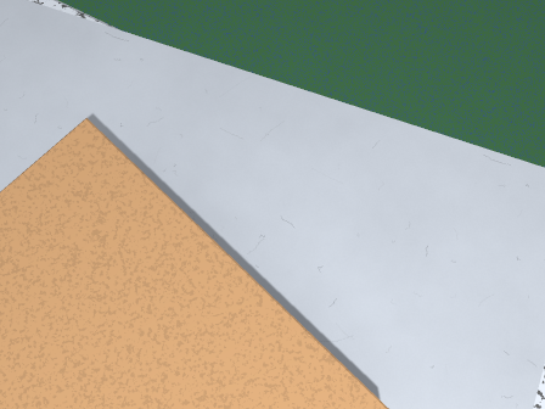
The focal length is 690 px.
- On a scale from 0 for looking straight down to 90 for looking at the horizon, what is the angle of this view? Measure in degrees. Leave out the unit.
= 20
